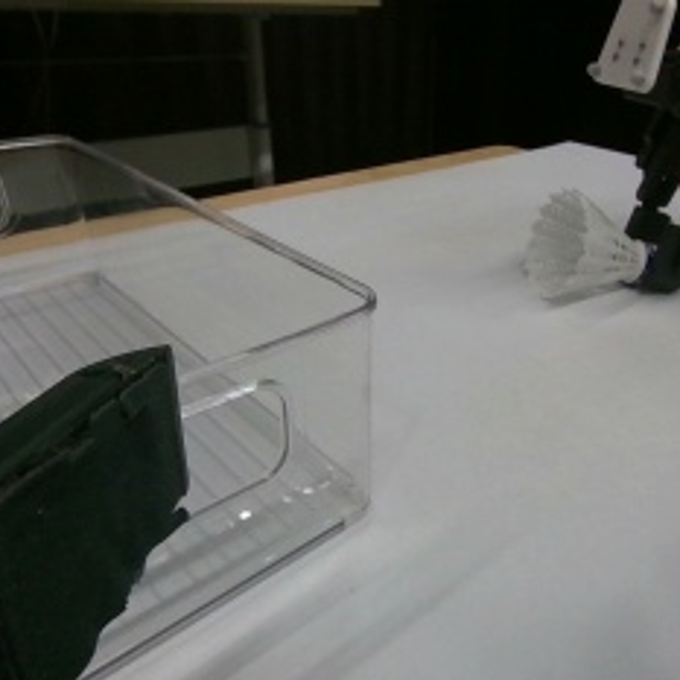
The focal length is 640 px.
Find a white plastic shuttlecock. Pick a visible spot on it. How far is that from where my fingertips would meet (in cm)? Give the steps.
Where the fingertips would meet: at (489, 392), depth ≈ 11.4 cm
White plastic shuttlecock: at (582, 255), depth ≈ 35.4 cm
Forward = object depth - fingertip depth = 35.4 - 11.4 = 24.0 cm
Right of the fingertips ≈ 7.3 cm
Down from the fingertips ≈ -6.1 cm
Total distance = sqrt(forward^2 + right^2 + down^2) = sqrt(24.0^2 + 7.3^2 + (-6.1)^2) = 25.8 cm
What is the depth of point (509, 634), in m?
0.175
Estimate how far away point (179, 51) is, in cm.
175.1
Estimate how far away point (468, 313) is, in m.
0.345
